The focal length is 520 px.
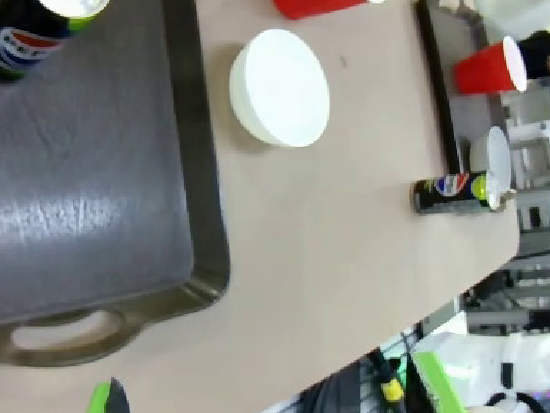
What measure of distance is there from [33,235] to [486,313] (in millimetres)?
2083

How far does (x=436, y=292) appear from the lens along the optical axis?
721 millimetres

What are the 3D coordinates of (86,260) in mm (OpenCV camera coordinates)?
(-139, 41, 365)

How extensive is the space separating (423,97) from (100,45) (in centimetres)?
51.9

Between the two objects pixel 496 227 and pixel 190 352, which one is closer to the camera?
pixel 190 352

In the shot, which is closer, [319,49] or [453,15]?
[319,49]

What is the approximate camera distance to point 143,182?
0.409m

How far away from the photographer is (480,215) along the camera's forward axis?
86.4cm

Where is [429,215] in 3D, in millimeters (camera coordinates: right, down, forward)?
(223, 14, 728)

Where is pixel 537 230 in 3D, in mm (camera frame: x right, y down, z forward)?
(1154, 115, 2077)

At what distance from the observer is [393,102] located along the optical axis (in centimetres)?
69.0

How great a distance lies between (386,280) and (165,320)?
0.334 m

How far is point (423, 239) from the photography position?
0.709 meters

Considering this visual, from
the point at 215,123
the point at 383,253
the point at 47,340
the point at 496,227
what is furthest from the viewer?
the point at 496,227

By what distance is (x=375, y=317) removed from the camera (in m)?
0.612

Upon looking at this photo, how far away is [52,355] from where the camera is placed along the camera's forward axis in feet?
1.076

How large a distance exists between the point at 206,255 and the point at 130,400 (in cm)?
13.8

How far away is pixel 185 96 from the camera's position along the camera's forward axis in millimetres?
431

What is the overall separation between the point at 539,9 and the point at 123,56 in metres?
3.167

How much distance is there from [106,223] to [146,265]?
49 millimetres

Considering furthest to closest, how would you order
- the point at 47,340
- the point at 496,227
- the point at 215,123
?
1. the point at 496,227
2. the point at 215,123
3. the point at 47,340

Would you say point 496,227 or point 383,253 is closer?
point 383,253

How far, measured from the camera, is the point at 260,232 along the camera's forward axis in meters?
0.501
